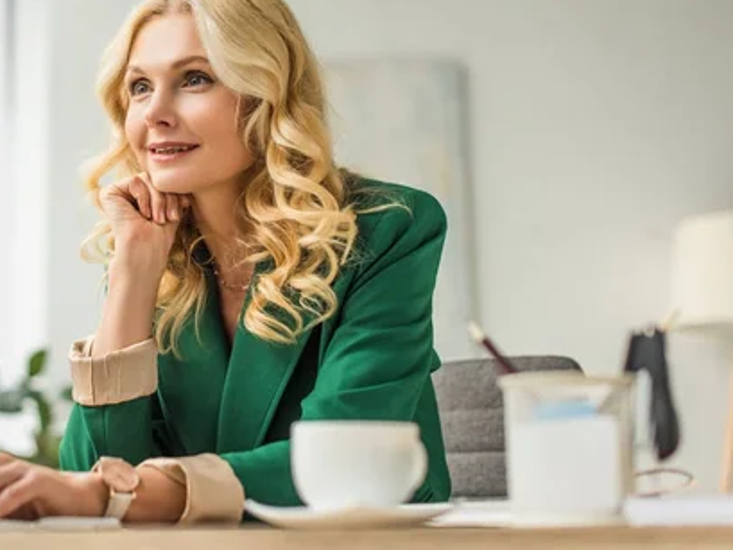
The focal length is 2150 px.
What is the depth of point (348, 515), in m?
1.457
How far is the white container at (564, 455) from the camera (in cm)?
150.9
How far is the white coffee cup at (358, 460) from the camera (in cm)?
151.0
